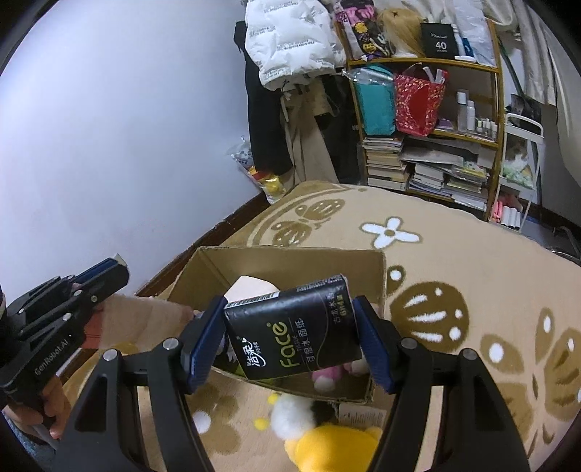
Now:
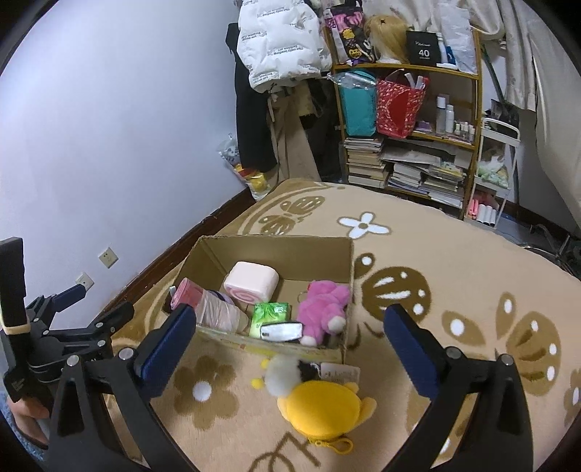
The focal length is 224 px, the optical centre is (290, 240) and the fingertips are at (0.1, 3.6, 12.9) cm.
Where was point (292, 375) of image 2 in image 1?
[303, 417]
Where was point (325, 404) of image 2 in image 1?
[339, 450]
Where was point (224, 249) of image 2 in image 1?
[227, 262]
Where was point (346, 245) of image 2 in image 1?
[376, 259]
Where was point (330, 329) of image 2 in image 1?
[354, 371]
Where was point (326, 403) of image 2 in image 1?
[341, 449]
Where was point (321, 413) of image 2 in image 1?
[336, 462]
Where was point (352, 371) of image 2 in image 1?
[377, 413]
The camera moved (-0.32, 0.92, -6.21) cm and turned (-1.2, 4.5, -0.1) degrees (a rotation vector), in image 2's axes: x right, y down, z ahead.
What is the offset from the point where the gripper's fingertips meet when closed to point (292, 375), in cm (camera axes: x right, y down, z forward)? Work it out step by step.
In image 1: (303, 417)
Lens distortion: too large to triangulate
Depth ≈ 23.7 cm
Right of the camera ≈ 0.3 cm
Down from the camera ≈ 16.4 cm
From the fingertips = (right, down, depth) − fingertips = (0.3, 16.4, 23.7) − (0.1, 3.6, 12.9) = (0.2, 12.8, 10.8) cm
Would closing now pinch that exact spot? no
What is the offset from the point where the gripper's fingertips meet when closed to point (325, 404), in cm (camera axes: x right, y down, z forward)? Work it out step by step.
In image 1: (339, 450)
Lens distortion: too large to triangulate
Depth ≈ 19.9 cm
Right of the camera ≈ 3.9 cm
Down from the camera ≈ 18.3 cm
From the fingertips = (right, down, depth) − fingertips = (3.9, 18.3, 19.9) − (0.1, 3.6, 12.9) = (3.8, 14.7, 7.0) cm
Would closing now pinch that exact spot? no
